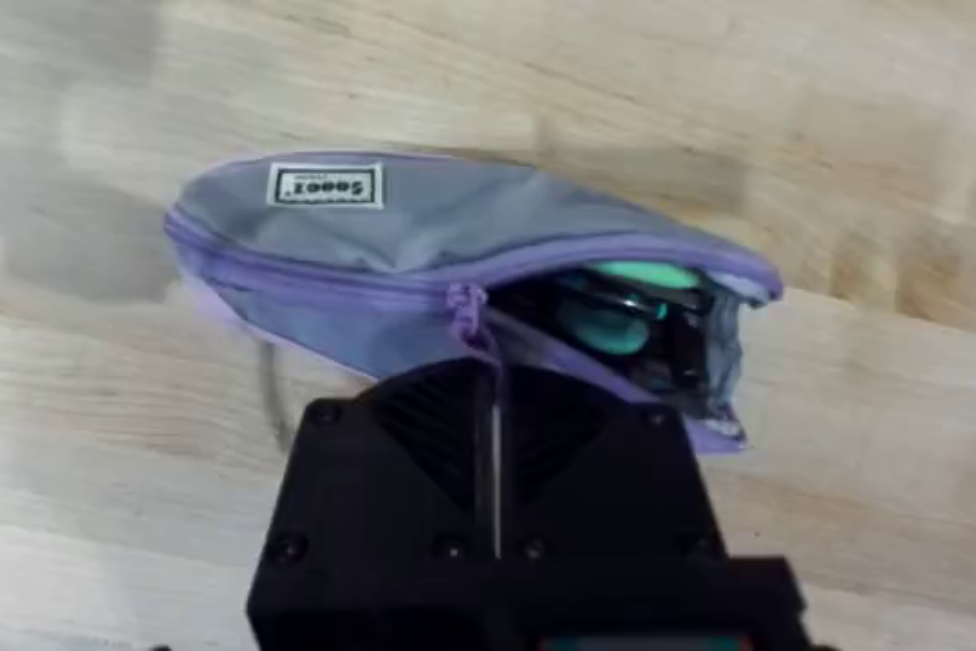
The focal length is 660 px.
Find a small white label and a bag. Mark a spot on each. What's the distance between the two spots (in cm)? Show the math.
Small white label: at (324, 187), depth ≈ 23.2 cm
Bag: at (356, 250), depth ≈ 21.3 cm
Gap in the image plane ≈ 2.9 cm
Depth gap = 23.2 − 21.3 = 1.9 cm
Straight-line distance = √(gap in the image plane² + depth gap²) = √(2.9² + 1.9²) = 3.5 cm
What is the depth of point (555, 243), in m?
0.209
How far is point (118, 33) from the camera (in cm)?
26.9
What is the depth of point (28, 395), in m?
0.284
